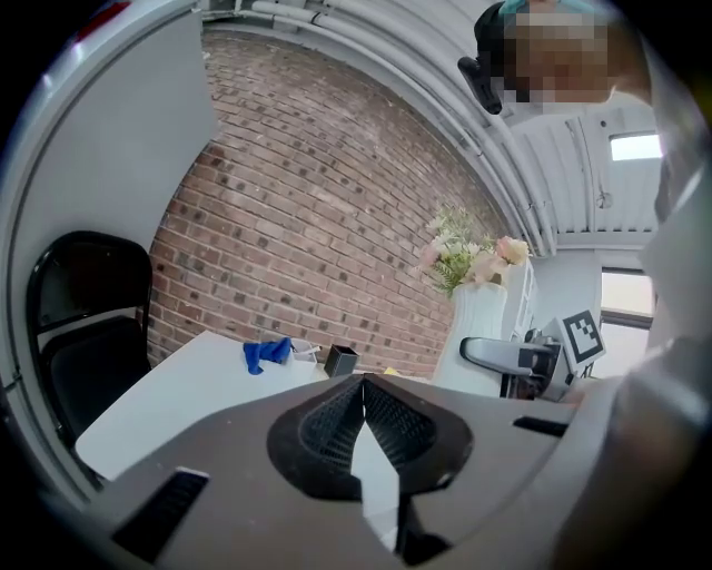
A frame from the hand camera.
Q: Depth reading at the point at x=444, y=150 in centimeters? Number only.
A: 99
Q: Taking the blue cloth located at x=264, y=354 as the reference, how far behind it is the point at x=277, y=335 in depth in centimeters? Number only.
A: 12
Q: what is distance of the point at x=250, y=385 to the camera
Answer in centimeters. Number only.
A: 37
Q: What distance separates the point at x=214, y=225 from the camera in centimeters? Number only.
A: 51
Q: What's the distance to the point at x=426, y=313 from the camera position in centimeters? Number only.
A: 98
Q: Please compute the straight-line distance between the blue cloth located at x=264, y=354 and the point at x=250, y=385. Answer in centimeters. Number only.
A: 15
